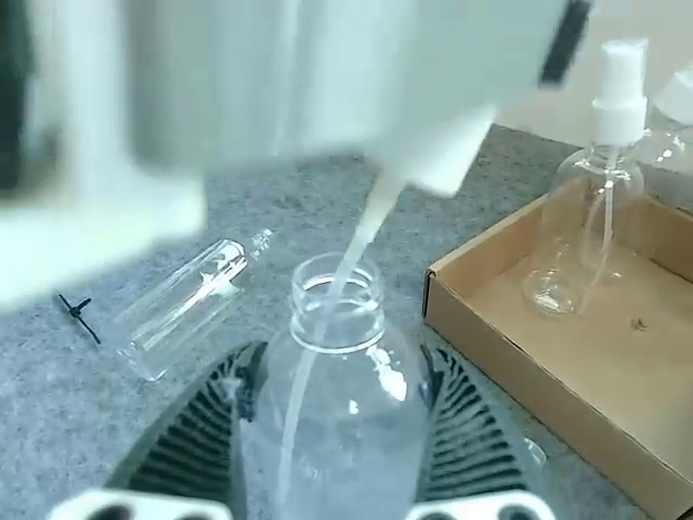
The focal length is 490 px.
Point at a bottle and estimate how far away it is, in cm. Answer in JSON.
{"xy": [598, 184], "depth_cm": 23.4}
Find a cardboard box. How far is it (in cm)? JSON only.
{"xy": [604, 376], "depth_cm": 25.5}
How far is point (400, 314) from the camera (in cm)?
29.1
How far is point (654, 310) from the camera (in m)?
0.286
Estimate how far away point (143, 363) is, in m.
0.270
